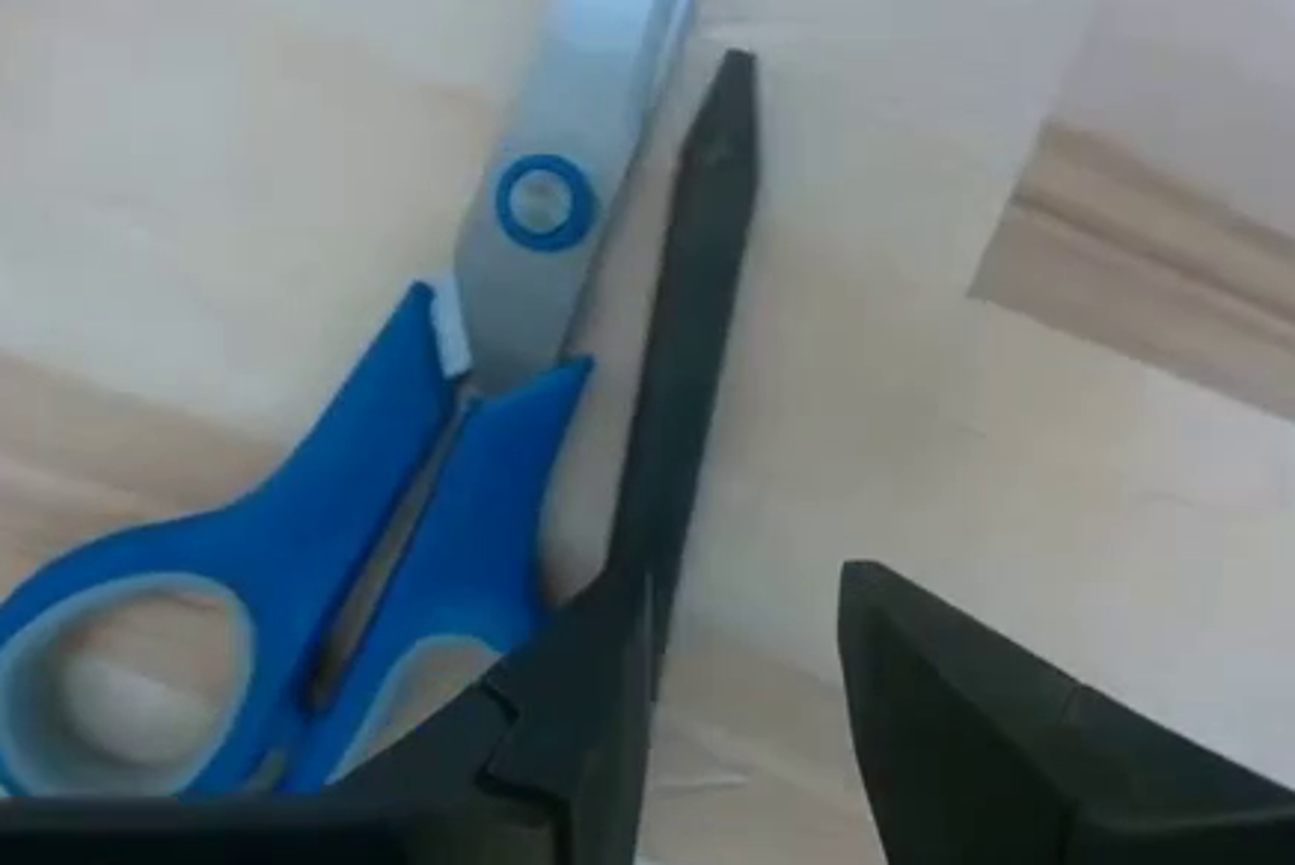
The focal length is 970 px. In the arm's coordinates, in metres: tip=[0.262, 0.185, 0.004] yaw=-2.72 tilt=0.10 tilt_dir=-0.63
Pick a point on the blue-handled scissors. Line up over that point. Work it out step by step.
Blue-handled scissors: at (343, 563)
Going straight down, the gripper lands at: (741, 533)
Gap right in the picture ≈ -0.051 m
Gap up in the picture ≈ -0.001 m
Picture right, in the arm's axes = (cos(yaw), sin(yaw)) = (cos(-2.72), sin(-2.72)) = (-0.912, -0.409)
Picture up, in the arm's axes = (-sin(yaw), cos(yaw)) = (0.409, -0.912)
Move = gap right * picture right + gap up * picture up = -0.051 * (-0.912, -0.409) + (-0.001) * (0.409, -0.912) = (0.046, 0.022) m
New position = tip + move = (0.262, 0.185) + (0.046, 0.022) = (0.308, 0.207) m
Length of the move = sqrt(0.046^2 + 0.022^2) = 0.051 m
Lined up to begin with (within 0.02 m)? 0.051 >= 0.02, so no
